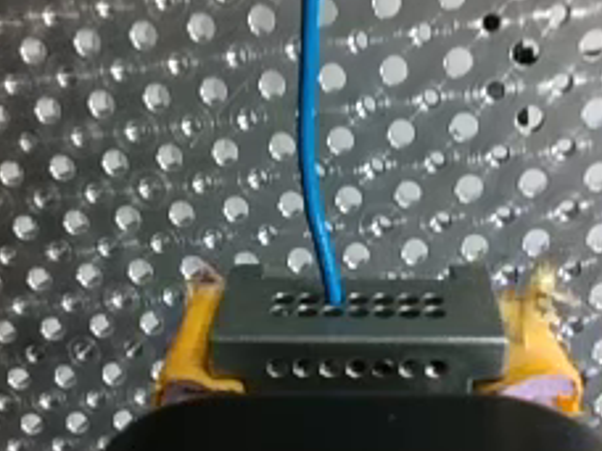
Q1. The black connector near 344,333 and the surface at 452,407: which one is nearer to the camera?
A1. surface at 452,407

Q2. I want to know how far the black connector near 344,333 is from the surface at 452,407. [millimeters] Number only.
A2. 31

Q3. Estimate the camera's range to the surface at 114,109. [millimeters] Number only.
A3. 276

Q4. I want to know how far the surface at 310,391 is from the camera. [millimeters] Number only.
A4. 116

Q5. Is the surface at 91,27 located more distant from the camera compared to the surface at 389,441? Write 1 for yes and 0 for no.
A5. 1

